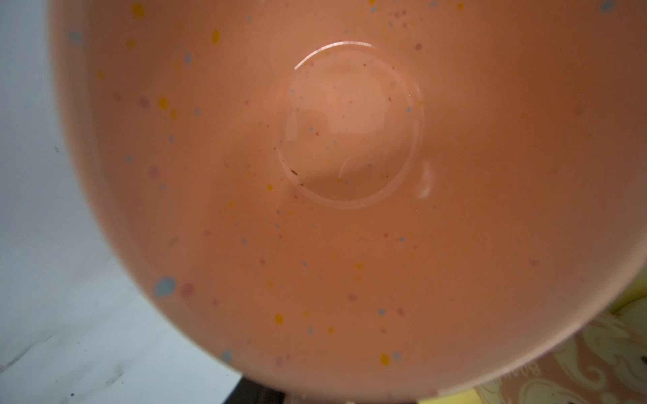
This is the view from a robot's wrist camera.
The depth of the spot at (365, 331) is 6.4 centimeters.
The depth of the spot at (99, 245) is 12.1 centimeters.
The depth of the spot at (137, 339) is 13.5 centimeters.
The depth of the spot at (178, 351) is 13.8 centimeters.
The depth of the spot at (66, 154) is 11.0 centimeters.
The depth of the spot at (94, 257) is 12.2 centimeters.
